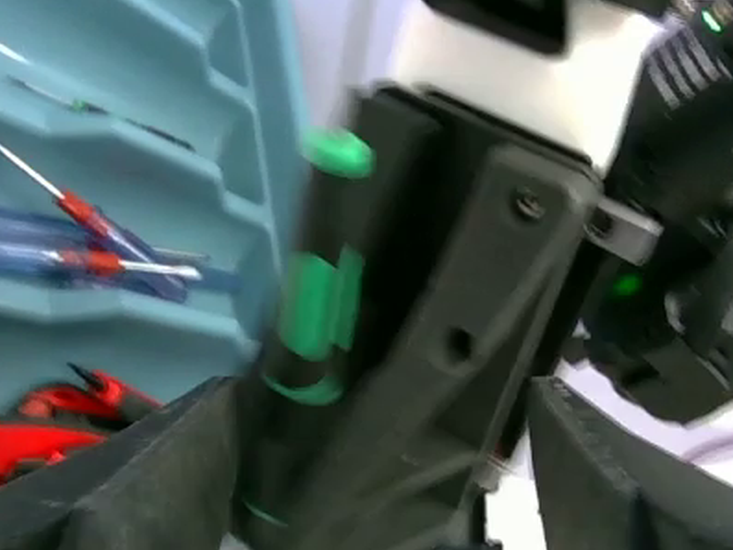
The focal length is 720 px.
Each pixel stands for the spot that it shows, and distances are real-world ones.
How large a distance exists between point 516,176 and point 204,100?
50.9 centimetres

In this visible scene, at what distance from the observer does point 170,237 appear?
0.54 m

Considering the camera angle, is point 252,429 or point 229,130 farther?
point 229,130

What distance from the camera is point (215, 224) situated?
1.843ft

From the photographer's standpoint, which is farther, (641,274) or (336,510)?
(641,274)

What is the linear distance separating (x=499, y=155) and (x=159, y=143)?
1.242 ft

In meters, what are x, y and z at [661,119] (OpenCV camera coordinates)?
(0.087, -0.046, 0.210)

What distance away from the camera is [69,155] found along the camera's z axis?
1.507 ft

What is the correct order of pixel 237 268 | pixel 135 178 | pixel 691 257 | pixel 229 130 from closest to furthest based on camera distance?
pixel 691 257 → pixel 135 178 → pixel 237 268 → pixel 229 130

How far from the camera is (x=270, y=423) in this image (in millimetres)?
160

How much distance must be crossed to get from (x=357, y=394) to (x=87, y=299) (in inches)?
11.42

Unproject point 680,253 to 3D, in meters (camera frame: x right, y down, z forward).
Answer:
(0.109, -0.007, 0.245)

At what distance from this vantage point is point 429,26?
0.561ft

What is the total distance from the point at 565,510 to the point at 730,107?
133mm

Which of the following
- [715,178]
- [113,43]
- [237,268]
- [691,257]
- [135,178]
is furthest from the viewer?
[237,268]

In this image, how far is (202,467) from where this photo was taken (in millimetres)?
136

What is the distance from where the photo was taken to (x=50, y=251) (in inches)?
17.48

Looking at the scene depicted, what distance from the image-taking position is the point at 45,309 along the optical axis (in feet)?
1.30

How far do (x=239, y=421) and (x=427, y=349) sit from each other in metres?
0.04

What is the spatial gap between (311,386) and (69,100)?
439 millimetres

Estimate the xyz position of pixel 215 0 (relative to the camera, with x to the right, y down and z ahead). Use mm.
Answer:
(-136, -248, 673)

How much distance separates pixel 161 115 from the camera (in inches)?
23.22
